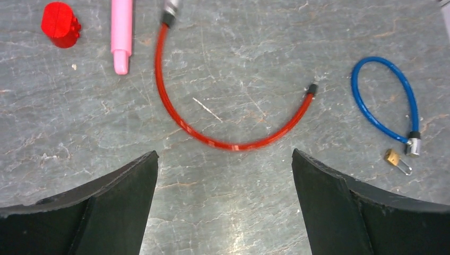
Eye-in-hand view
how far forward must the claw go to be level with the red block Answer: Around 26.7cm to go.
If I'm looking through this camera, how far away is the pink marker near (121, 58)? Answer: About 37.4cm.
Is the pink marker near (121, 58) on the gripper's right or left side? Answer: Easy: left.
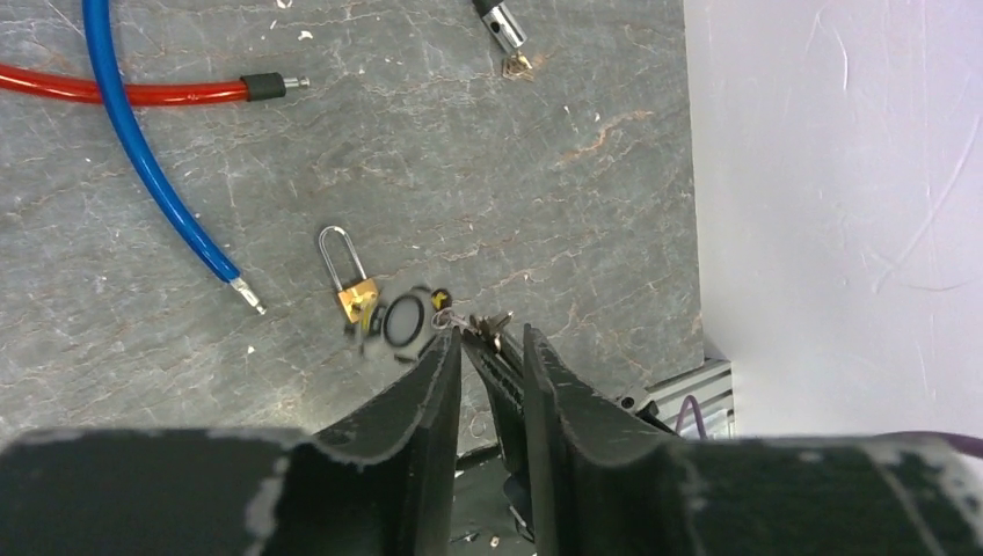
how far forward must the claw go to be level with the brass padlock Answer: Around 15.6cm to go.
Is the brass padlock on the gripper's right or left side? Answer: Easy: left.
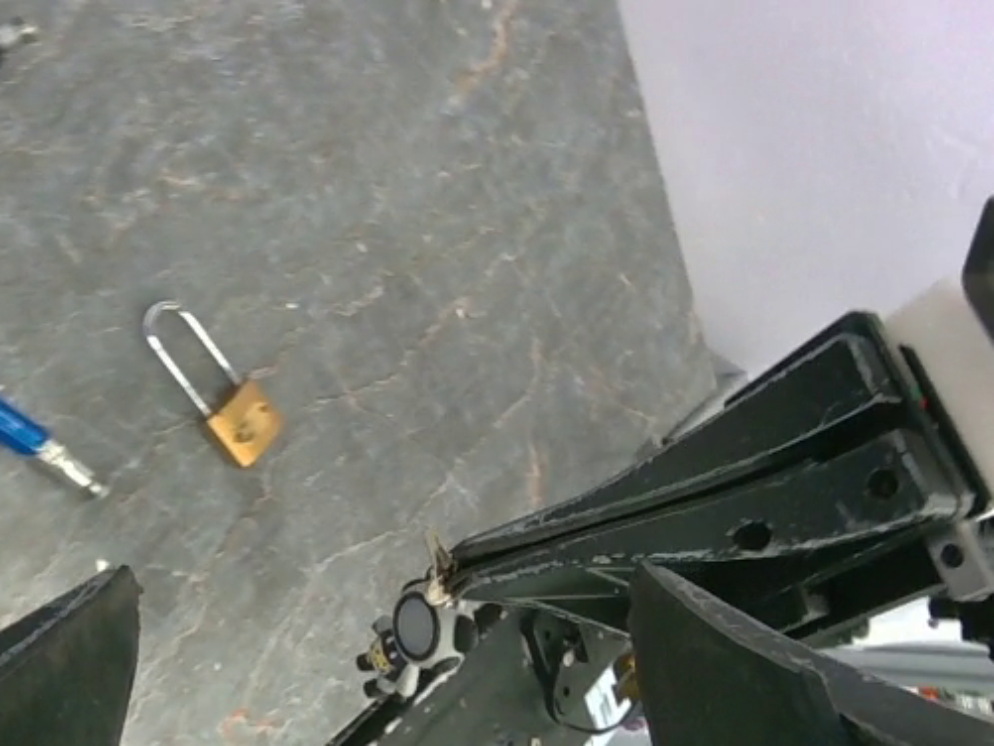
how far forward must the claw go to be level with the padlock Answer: Around 16.5cm to go.
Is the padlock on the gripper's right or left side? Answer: Easy: left.
